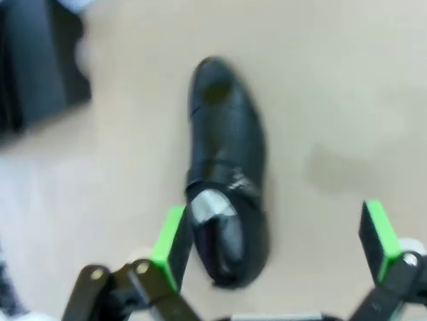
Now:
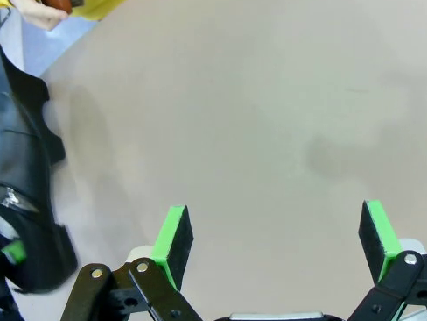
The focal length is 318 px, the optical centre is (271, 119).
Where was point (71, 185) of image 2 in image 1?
[90, 130]
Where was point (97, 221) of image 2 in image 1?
[112, 173]
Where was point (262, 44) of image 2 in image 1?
[332, 22]
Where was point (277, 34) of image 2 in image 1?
[349, 16]
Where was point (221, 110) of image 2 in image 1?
[277, 80]
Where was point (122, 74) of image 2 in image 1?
[172, 23]
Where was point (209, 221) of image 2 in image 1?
hidden
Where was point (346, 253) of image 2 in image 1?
hidden
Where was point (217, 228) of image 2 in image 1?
hidden
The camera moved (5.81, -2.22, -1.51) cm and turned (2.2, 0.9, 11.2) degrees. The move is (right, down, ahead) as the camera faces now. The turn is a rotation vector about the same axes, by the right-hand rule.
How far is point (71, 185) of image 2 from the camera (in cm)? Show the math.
Same point in image 1: (90, 130)
Lens distortion: too large to triangulate
Estimated depth ≈ 47.6 cm
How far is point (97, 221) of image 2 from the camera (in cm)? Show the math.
Same point in image 1: (112, 173)
Lens distortion: too large to triangulate
Estimated depth ≈ 45.8 cm
